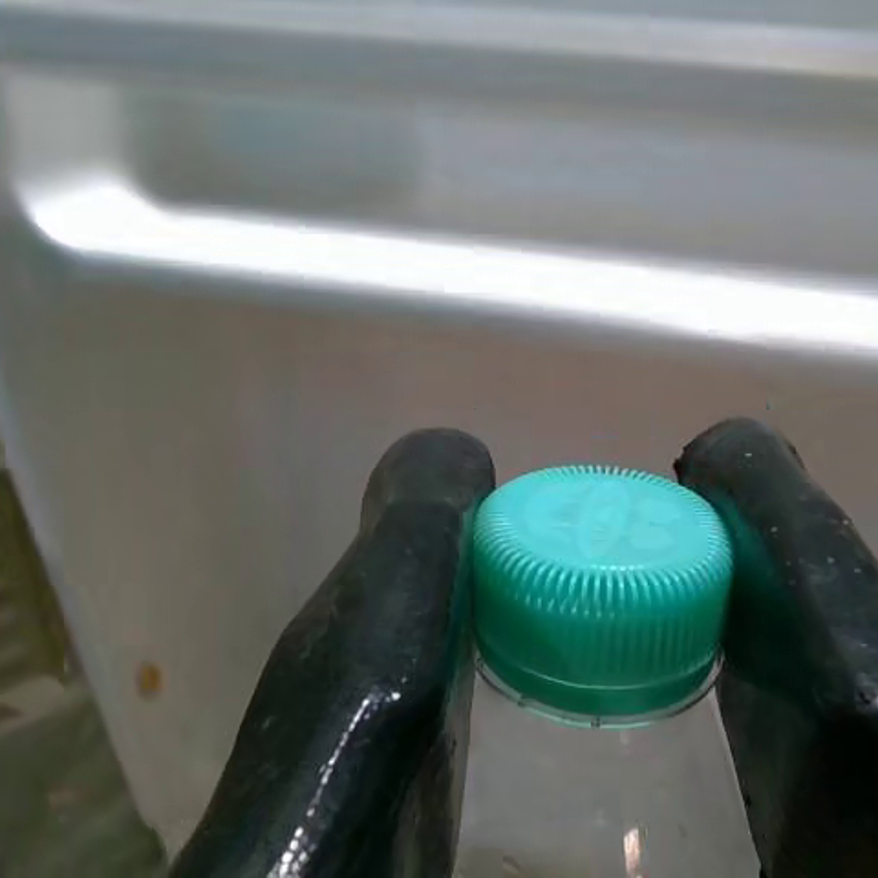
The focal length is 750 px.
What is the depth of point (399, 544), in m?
0.071
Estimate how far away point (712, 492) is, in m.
0.086
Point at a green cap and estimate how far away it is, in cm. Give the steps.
Location: (602, 562)
Edges: (476, 591), (727, 591)
Size in the image = 727 − 476 = 251 px
Actual size ≈ 2.5 cm
Depth = focal length × actual size ÷ size in the image = 750 × 2.5 ÷ 251 = 7.5 cm
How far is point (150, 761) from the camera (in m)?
0.260
